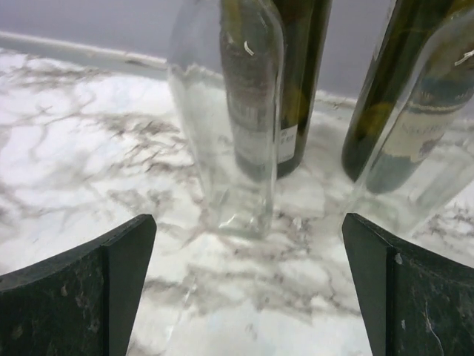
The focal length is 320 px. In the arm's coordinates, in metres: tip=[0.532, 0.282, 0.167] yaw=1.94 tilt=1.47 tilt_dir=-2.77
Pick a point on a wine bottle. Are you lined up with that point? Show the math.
Wine bottle: pixel (463, 58)
Going straight down, the gripper lands at: (258, 300)
Offset right in the picture ≈ 0.117 m
Offset up in the picture ≈ 0.083 m
Picture right, in the arm's axes = (cos(yaw), sin(yaw)) = (cos(1.94), sin(1.94)) = (-0.361, 0.933)
Picture up, in the arm's axes = (-sin(yaw), cos(yaw)) = (-0.933, -0.361)
Move = offset right × picture right + offset up × picture up = 0.117 × (-0.361, 0.933) + 0.083 × (-0.933, -0.361) = (-0.120, 0.079) m
Target = tip + move = (0.532, 0.282) + (-0.120, 0.079) = (0.412, 0.361) m
Distance to move = √((-0.120)² + 0.079²) = 0.144 m
Lined up (within 0.02 m)? 0.144 ≥ 0.02, so no
